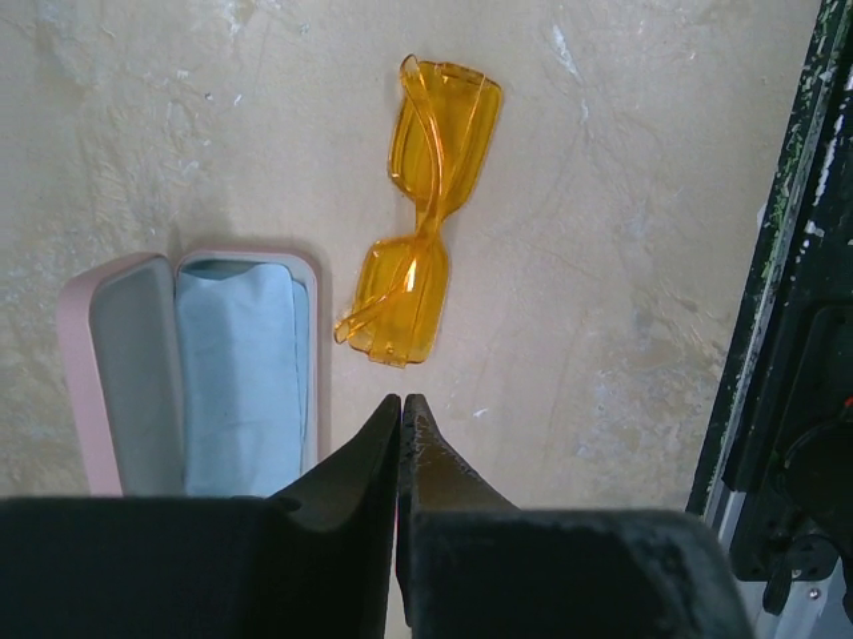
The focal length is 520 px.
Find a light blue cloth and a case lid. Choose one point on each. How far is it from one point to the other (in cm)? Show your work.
Light blue cloth: pixel (241, 322), depth ≈ 27.7 cm
Case lid: pixel (116, 332), depth ≈ 20.9 cm
Difference across the image ≈ 2.6 cm
Depth difference = 27.7 − 20.9 = 6.8 cm
Total distance = √(difference across the image² + depth difference²) = √(2.6² + 6.8²) = 7.3 cm
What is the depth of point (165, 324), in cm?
24.9
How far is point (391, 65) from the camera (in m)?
0.24
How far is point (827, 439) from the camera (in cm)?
29.8
